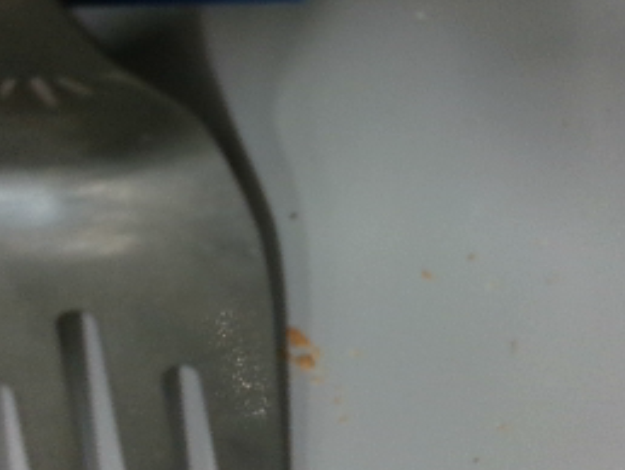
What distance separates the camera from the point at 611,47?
7.8cm

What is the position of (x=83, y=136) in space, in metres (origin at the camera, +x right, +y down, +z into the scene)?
(-0.022, -0.009, 0.072)

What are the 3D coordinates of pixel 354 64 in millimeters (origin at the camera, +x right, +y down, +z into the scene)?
(4, -18, 77)

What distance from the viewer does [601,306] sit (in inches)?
3.48

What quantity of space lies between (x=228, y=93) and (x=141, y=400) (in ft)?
0.117

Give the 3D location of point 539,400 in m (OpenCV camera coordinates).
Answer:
(0.028, 0.021, 0.092)

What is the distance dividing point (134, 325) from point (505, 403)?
46 millimetres

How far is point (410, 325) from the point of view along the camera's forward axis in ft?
0.288

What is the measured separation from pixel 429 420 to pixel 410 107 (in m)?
0.039

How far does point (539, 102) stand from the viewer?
7.9cm

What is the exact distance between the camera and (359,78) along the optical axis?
7.7 centimetres

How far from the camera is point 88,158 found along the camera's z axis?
0.073 meters

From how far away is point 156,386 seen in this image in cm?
8.3

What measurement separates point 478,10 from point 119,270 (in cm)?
4.6

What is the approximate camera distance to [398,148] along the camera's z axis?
3.15 inches

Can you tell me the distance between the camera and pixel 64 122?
0.232 ft
